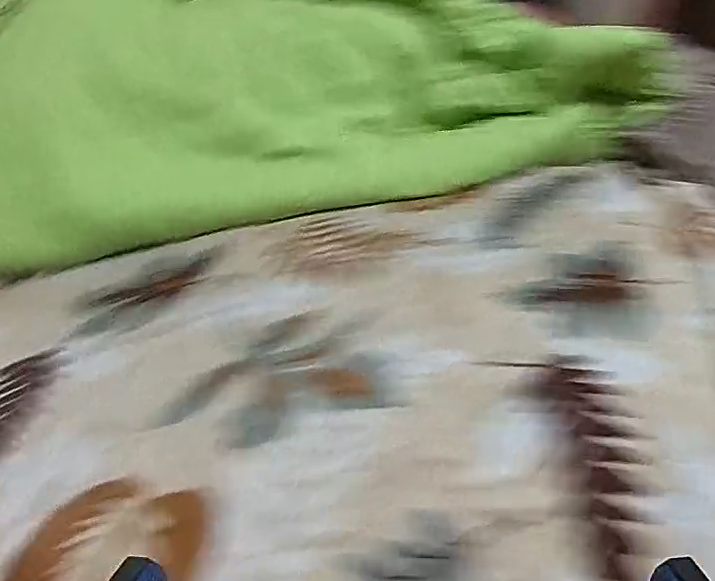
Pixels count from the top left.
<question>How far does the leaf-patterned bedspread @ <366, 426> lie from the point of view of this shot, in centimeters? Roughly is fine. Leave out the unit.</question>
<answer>34</answer>
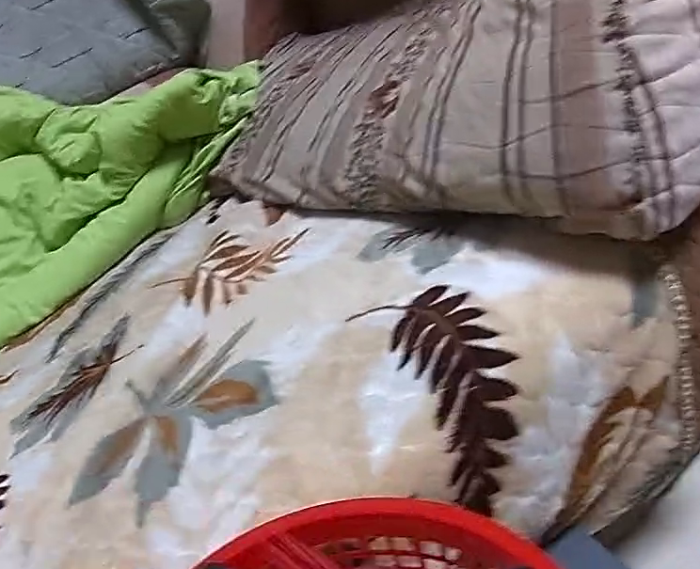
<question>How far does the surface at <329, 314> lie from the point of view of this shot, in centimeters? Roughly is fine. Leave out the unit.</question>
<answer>40</answer>
